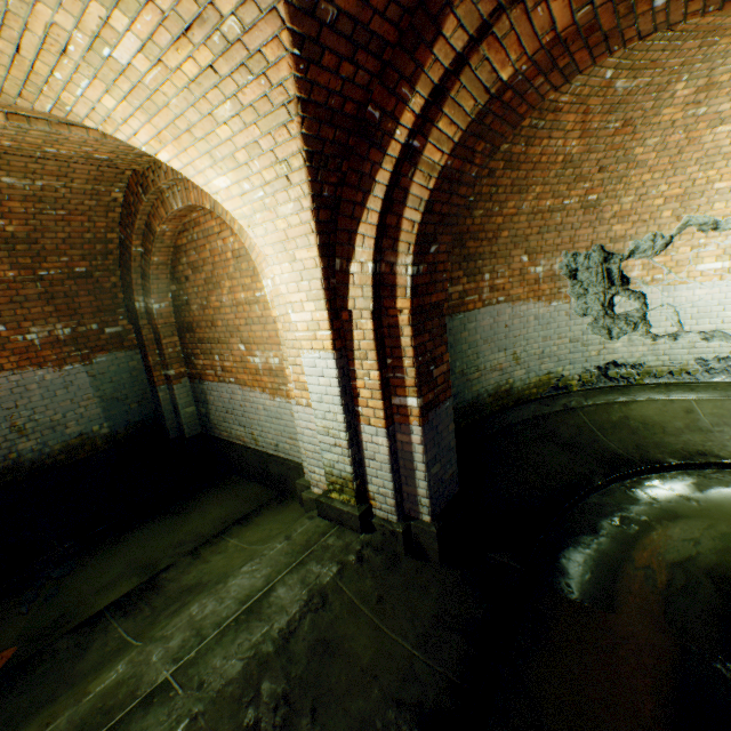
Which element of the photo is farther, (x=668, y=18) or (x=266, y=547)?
(x=266, y=547)

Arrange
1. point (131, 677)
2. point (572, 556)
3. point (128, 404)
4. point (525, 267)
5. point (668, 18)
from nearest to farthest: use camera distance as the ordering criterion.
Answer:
1. point (668, 18)
2. point (131, 677)
3. point (572, 556)
4. point (525, 267)
5. point (128, 404)

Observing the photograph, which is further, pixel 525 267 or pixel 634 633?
pixel 525 267

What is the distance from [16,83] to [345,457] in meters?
4.01

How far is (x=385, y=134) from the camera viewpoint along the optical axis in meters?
2.65

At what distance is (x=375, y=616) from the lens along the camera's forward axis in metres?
3.03

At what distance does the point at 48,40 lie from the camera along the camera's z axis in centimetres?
234

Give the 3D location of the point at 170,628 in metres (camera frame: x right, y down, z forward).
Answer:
(-1.55, 2.09, 2.90)

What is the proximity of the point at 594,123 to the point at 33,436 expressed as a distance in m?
8.82

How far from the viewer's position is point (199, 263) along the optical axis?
5.47 meters

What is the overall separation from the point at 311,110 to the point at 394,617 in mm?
3862

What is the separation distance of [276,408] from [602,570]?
13.6 ft

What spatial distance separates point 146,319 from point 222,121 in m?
4.72

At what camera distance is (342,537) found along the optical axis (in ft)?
12.1

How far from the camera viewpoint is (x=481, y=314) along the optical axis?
17.3 feet

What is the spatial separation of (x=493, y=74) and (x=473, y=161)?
0.63 meters

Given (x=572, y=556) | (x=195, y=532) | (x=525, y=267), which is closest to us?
(x=572, y=556)

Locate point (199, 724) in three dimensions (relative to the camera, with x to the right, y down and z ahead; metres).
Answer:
(-1.02, 2.21, 2.25)

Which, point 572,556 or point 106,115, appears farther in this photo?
point 572,556

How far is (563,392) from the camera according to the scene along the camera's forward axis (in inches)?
242

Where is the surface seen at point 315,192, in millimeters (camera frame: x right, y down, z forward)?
(-378, -1315, 2777)

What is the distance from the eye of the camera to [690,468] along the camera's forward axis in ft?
15.7

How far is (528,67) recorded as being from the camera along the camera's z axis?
7.37 feet
